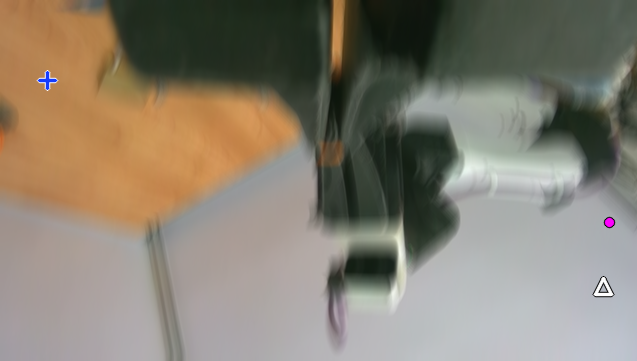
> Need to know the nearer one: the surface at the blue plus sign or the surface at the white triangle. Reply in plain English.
Out of the surface at the blue plus sign and the surface at the white triangle, closest to the camera is the surface at the blue plus sign.
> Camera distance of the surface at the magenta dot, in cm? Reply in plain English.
The camera's distance to the surface at the magenta dot comes out to 61.8 cm.
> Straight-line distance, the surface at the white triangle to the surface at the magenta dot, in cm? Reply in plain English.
The Euclidean distance from the surface at the white triangle to the surface at the magenta dot measures 12.4 cm.
